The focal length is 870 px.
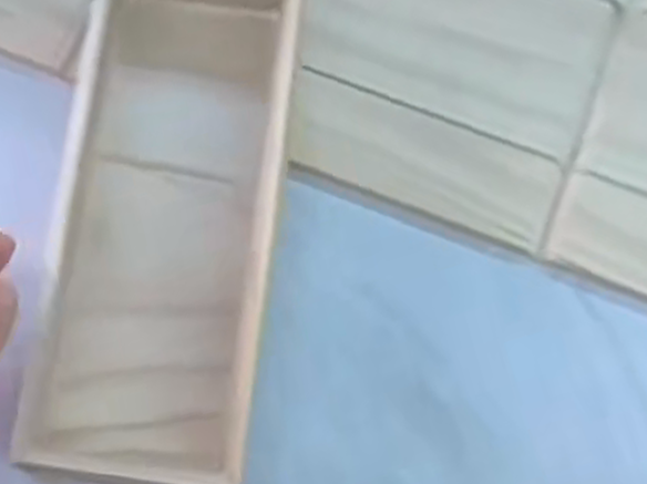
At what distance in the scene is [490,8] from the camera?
0.56m

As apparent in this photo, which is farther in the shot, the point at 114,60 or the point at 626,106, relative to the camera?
the point at 626,106

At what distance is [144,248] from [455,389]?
0.18m

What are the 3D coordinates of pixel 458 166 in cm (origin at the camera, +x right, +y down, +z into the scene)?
(7.2, -4.0, 51.3)

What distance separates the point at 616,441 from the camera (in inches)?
18.52

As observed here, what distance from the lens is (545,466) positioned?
1.492 ft

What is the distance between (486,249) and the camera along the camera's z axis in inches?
19.53

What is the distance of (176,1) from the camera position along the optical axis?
0.49 metres

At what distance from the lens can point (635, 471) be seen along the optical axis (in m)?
0.47

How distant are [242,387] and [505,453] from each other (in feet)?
0.50

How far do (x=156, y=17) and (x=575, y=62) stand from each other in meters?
0.24

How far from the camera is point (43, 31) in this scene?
0.49m

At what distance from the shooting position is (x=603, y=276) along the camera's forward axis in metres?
0.50

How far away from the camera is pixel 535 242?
50.1 centimetres

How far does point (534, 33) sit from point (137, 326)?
29.6cm

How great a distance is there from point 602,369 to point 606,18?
212 millimetres

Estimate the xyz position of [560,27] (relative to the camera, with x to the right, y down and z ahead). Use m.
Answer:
(0.133, -0.122, 0.559)

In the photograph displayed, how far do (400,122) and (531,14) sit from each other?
0.11 metres

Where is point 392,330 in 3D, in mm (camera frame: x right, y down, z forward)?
(35, 47, 468)
